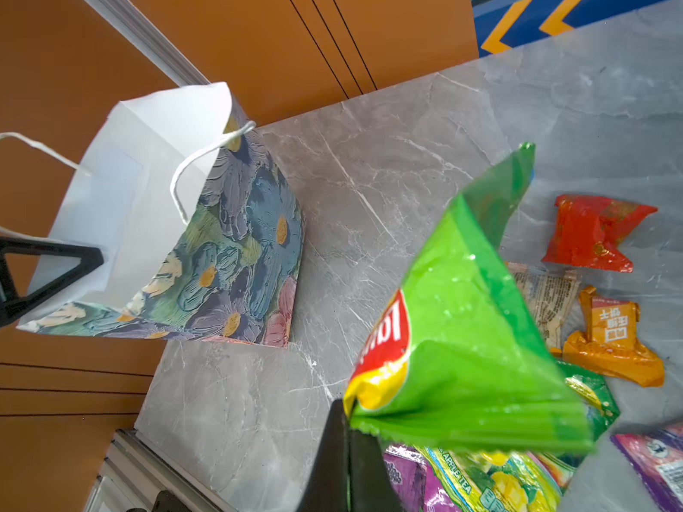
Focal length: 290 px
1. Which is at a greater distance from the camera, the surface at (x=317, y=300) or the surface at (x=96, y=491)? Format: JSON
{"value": "surface at (x=96, y=491)"}
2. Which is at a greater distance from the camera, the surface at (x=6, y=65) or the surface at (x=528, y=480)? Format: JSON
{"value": "surface at (x=6, y=65)"}
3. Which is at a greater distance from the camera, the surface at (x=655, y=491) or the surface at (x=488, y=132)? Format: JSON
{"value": "surface at (x=488, y=132)"}
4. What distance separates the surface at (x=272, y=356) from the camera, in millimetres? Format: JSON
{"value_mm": 478}
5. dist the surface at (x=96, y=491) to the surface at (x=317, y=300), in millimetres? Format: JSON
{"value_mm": 572}
